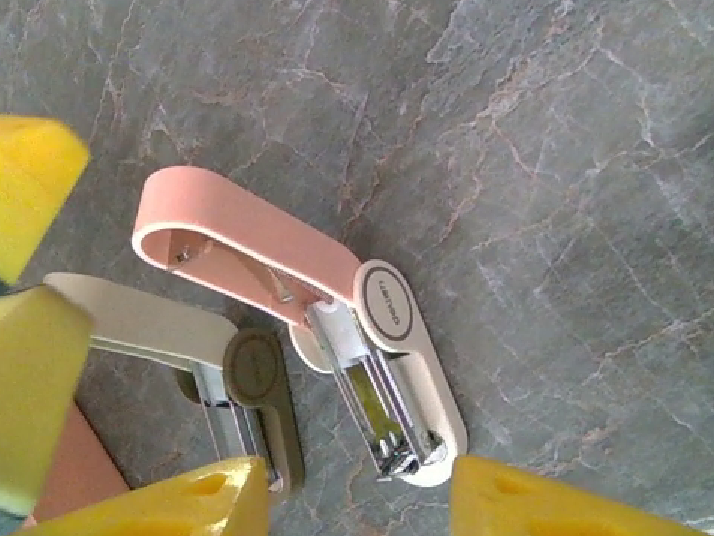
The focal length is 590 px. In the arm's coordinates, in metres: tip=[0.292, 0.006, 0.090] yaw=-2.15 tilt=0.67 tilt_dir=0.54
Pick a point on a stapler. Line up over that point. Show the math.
Stapler: at (373, 306)
Where the gripper would land: (526, 356)
Gap right in the picture ≈ -0.033 m
Gap up in the picture ≈ 0.013 m
Picture right, in the arm's axes = (cos(yaw), sin(yaw)) = (cos(-2.15), sin(-2.15)) = (-0.547, -0.837)
Picture up, in the arm's axes = (-sin(yaw), cos(yaw)) = (0.837, -0.547)
Move = gap right × picture right + gap up × picture up = -0.033 × (-0.547, -0.837) + 0.013 × (0.837, -0.547) = (0.029, 0.021) m
Target = tip + move = (0.292, 0.006) + (0.029, 0.021) = (0.321, 0.027) m
Length of the move = √(0.029² + 0.021²) = 0.036 m
Already lined up (within 0.02 m)? 0.036 ≥ 0.02, so no
